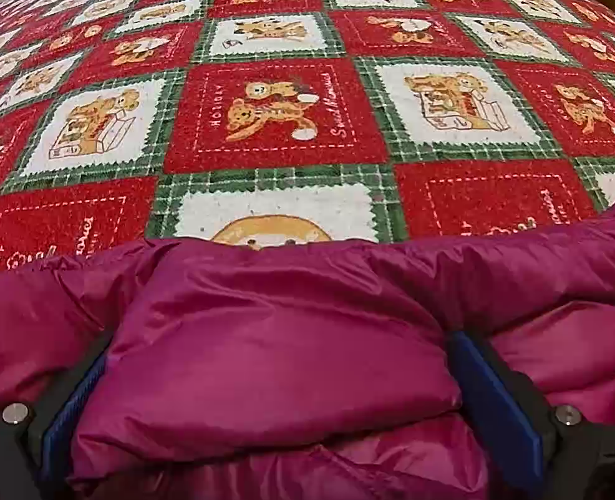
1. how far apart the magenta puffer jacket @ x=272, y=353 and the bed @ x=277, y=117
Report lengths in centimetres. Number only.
12.3
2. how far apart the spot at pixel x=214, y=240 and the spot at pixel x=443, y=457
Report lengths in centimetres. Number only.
9.9
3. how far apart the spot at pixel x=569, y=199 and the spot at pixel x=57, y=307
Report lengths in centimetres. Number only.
19.8
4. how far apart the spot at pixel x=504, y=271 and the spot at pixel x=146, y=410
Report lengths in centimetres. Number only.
9.7
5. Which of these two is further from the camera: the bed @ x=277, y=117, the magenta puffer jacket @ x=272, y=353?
bed
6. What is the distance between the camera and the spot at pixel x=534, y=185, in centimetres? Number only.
14.6
